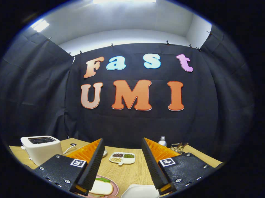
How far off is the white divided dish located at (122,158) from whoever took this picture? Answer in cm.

Roughly 43.7 centimetres

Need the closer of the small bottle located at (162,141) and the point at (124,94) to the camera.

The small bottle located at (162,141)

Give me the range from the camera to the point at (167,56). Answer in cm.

Roughly 88.6 centimetres

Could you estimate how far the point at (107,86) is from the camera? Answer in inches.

Roughly 35.9 inches

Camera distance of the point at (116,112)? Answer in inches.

Roughly 32.8 inches

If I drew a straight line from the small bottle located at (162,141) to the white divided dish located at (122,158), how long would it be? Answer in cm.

Roughly 27.3 centimetres

